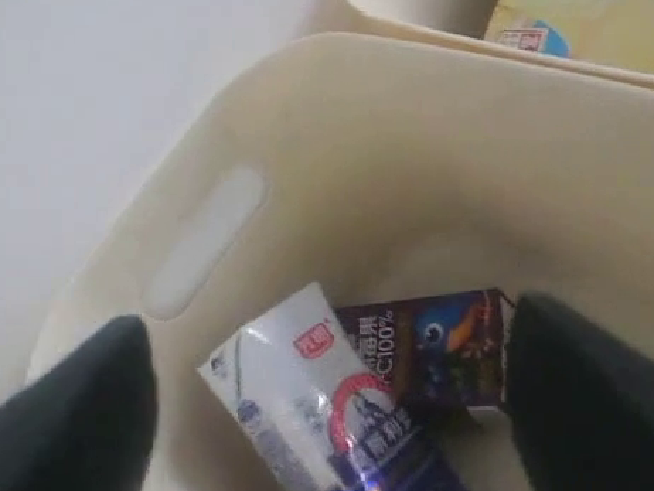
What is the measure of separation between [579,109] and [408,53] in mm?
64

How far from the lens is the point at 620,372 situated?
0.089m

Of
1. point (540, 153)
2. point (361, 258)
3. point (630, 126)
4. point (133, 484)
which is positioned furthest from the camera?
point (361, 258)

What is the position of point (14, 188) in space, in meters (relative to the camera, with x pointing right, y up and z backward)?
(-0.112, 0.020, -0.249)

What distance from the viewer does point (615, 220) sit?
0.226 metres

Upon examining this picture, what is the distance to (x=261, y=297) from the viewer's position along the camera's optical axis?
318 mm

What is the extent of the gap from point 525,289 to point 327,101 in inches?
4.80

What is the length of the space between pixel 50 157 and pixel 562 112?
0.579 feet

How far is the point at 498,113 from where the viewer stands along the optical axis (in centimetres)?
21.9

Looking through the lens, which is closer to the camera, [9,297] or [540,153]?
[540,153]

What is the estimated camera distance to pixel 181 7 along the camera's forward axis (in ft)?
0.848

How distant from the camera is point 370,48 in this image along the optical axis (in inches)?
9.51

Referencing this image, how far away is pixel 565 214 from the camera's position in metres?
0.247

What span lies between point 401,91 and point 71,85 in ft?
0.386

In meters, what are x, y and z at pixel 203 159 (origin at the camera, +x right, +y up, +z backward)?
(-0.051, 0.035, -0.282)

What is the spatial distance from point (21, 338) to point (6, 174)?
2.78 inches

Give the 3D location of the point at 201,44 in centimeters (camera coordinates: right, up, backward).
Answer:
(-4.9, 7.9, -27.1)

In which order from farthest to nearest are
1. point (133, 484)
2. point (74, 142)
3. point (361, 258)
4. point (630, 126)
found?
point (361, 258) → point (74, 142) → point (630, 126) → point (133, 484)

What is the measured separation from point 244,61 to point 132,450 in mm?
231

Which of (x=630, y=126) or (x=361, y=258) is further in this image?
(x=361, y=258)

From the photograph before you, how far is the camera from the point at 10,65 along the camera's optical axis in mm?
229

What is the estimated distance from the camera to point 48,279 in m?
0.276
